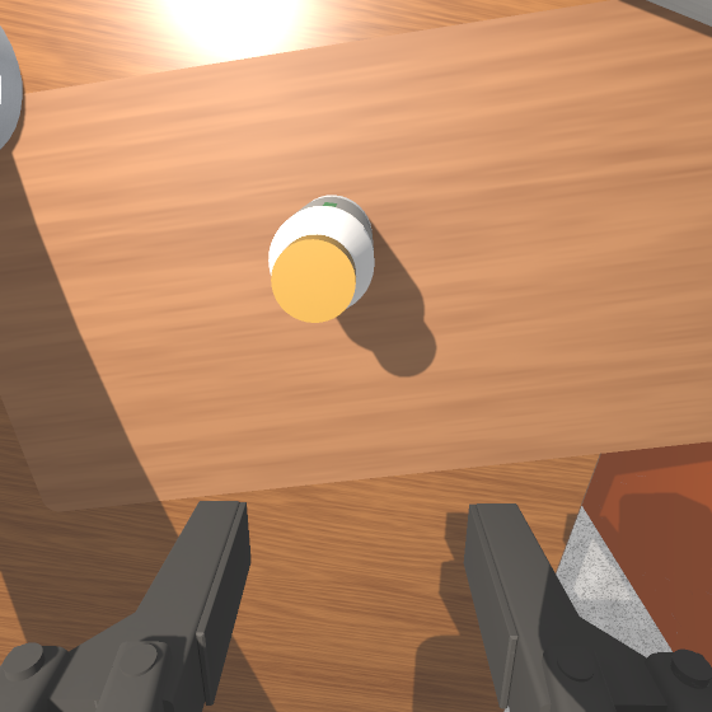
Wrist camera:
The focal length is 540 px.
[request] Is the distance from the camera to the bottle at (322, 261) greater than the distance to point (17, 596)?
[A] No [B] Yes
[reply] [A] No
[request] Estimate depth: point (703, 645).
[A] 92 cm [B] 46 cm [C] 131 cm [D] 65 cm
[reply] [D] 65 cm
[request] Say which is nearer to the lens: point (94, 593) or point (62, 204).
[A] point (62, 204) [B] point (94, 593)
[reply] [A] point (62, 204)
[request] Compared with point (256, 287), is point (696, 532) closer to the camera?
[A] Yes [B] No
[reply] [B] No
